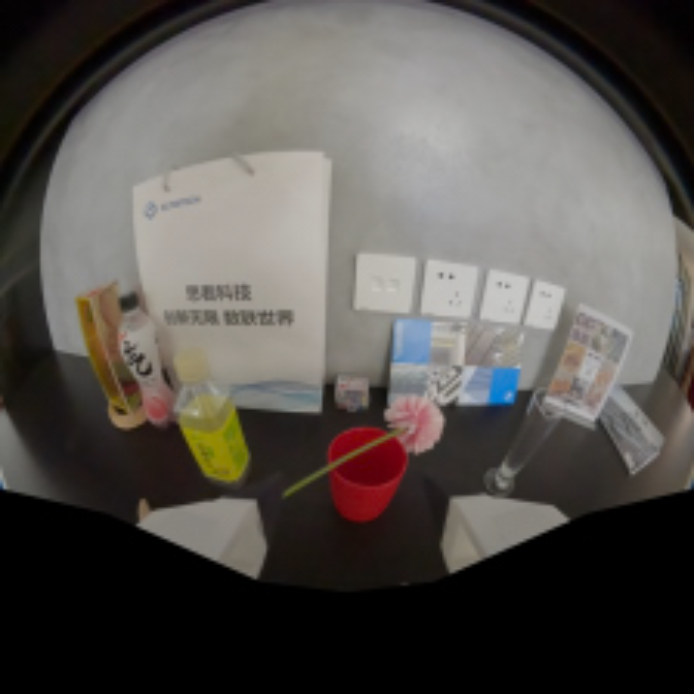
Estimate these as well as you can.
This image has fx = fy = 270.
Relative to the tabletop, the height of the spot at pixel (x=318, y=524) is 0mm.
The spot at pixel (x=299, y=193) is 305mm above the tabletop.
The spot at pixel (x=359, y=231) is 259mm above the tabletop.
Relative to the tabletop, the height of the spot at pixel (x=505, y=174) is 391mm.
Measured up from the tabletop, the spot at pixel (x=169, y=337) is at 125mm.
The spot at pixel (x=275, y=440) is 0mm above the tabletop.
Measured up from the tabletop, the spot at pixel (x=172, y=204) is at 310mm.
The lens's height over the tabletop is 284mm.
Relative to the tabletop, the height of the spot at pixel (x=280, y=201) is 296mm.
